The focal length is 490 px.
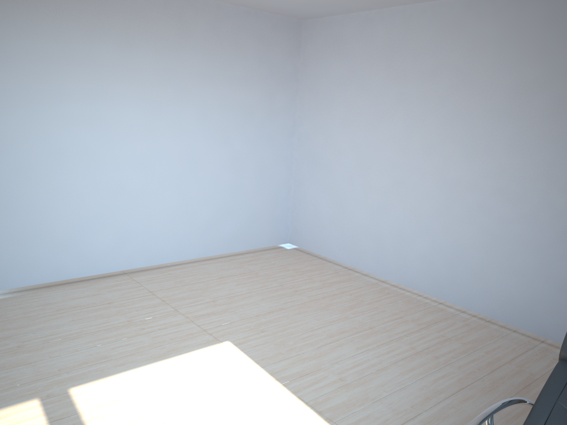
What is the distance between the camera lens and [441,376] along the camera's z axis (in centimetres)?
356

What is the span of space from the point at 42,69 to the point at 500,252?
14.5 feet

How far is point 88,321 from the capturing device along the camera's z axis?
4.09m

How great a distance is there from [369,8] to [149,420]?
4460 millimetres

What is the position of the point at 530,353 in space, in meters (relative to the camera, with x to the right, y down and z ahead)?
(2.01, 1.15, 3.99)

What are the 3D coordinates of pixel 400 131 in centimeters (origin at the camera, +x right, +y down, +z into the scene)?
(123, -85, 517)

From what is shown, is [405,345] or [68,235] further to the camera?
[68,235]

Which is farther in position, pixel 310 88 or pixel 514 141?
pixel 310 88

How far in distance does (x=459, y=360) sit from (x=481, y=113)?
2.20m

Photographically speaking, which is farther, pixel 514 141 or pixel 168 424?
pixel 514 141

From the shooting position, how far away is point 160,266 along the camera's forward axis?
5532 millimetres

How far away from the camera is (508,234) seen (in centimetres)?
438

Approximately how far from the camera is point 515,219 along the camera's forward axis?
14.2 feet

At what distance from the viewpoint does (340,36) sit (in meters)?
5.70

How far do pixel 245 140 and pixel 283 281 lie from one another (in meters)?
1.79

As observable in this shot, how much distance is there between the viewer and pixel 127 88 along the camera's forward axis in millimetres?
4902

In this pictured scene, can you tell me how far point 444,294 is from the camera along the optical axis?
16.2 ft

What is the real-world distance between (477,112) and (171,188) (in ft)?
10.6

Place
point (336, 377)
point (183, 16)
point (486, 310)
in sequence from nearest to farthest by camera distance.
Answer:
point (336, 377)
point (486, 310)
point (183, 16)

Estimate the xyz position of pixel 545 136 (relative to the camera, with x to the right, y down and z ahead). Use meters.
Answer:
(2.17, -0.63, 4.07)

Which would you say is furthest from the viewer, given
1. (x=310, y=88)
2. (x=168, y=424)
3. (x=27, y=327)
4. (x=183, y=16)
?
(x=310, y=88)

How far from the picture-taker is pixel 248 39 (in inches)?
224

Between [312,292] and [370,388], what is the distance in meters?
1.79
